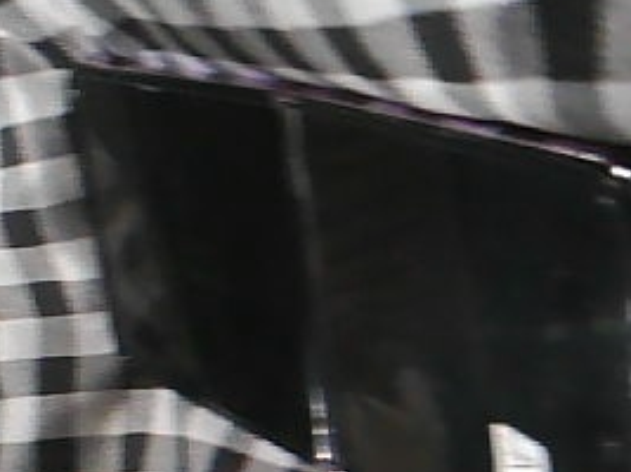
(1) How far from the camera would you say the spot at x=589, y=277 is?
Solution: 14.0 cm.
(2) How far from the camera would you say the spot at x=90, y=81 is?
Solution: 25.6 cm.
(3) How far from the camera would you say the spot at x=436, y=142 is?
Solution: 16.0 cm.
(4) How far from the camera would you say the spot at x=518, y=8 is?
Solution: 12.5 cm.
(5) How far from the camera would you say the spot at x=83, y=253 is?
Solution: 28.2 cm.
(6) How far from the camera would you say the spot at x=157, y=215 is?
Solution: 24.7 cm.
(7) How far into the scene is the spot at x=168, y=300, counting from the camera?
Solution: 25.4 cm.
